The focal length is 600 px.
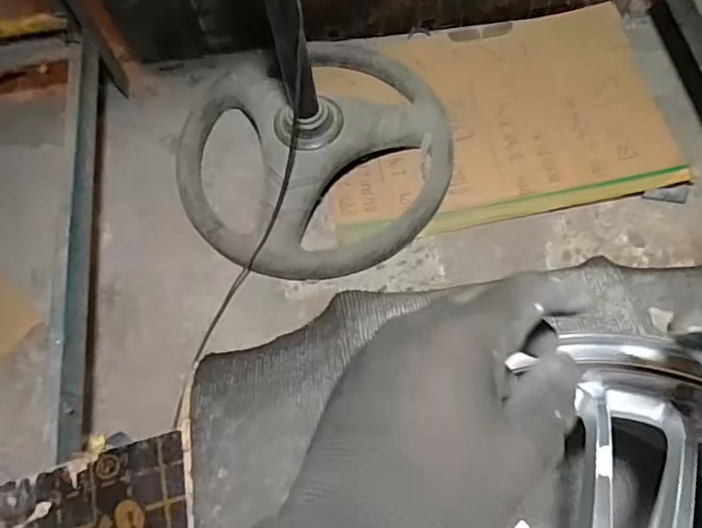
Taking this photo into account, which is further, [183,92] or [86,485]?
[183,92]

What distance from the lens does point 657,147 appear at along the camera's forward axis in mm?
879

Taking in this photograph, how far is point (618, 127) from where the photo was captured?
2.941 feet

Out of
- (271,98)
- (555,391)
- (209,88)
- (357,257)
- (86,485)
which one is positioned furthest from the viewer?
(209,88)

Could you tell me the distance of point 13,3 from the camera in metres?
1.174

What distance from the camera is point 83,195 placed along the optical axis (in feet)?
2.541

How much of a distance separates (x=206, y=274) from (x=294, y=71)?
0.311m

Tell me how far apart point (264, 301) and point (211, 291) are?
83 millimetres

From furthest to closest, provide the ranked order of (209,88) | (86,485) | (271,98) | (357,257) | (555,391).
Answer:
(209,88) → (271,98) → (357,257) → (86,485) → (555,391)

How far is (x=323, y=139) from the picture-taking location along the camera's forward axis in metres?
0.839

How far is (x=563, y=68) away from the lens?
935mm

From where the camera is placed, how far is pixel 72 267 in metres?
0.712

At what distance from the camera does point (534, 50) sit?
95.9cm

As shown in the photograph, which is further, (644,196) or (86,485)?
(644,196)

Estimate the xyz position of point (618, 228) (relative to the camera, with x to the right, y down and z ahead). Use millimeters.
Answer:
(385, -52, 834)

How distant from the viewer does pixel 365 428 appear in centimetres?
19.4

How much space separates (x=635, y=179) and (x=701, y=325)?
62.4 cm

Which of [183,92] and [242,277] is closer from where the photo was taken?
[242,277]

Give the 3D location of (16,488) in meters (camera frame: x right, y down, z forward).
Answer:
(-0.307, 0.207, 0.577)

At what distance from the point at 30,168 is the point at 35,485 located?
1.964 feet

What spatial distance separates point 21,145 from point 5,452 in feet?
1.671

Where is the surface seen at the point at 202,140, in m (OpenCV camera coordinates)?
(-0.229, -0.193, 0.949)

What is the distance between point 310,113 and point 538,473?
2.192 feet
